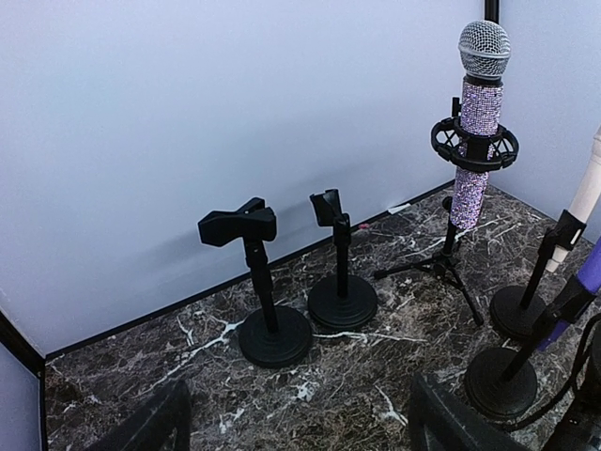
Query: I need the purple microphone located at [485, 49] at the black clip-topped stand located at [276, 335]. Do I move it left or right in the picture?
1) right
2) left
Result: 2)
Query: Against the purple microphone located at [485, 49] as a reference, what is the depth of the black clip-topped stand located at [276, 335] relative to the camera? Pick farther or closer.
1) farther
2) closer
Result: 1)
Query: In the image, to move the black clip-topped stand located at [276, 335] to the purple microphone located at [485, 49], is the direction down or up?
1) up
2) down
Result: 1)
